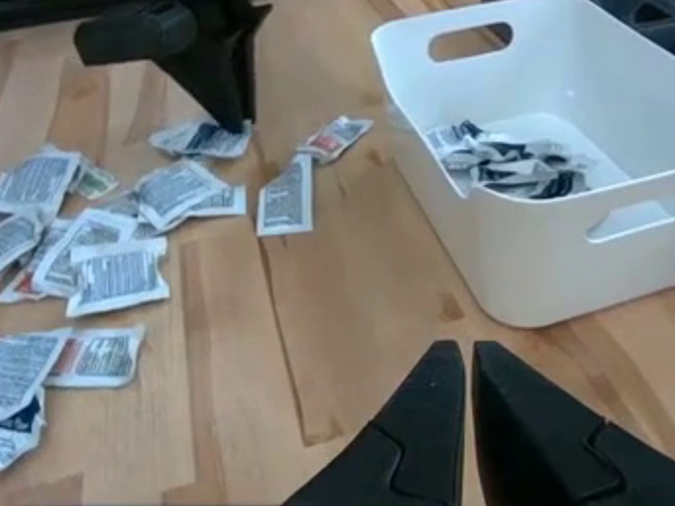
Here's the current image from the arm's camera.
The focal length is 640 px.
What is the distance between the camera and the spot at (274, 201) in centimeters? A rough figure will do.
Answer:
about 39 centimetres
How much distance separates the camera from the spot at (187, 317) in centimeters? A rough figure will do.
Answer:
about 33 centimetres
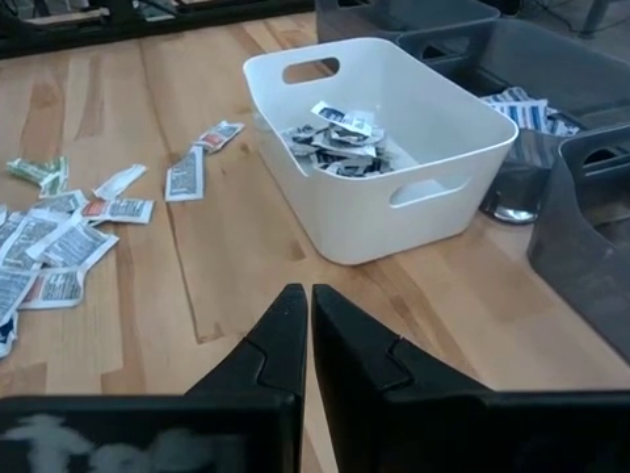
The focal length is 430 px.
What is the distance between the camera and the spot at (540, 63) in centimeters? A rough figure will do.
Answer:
about 41 centimetres
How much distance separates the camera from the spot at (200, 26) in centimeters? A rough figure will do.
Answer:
about 67 centimetres
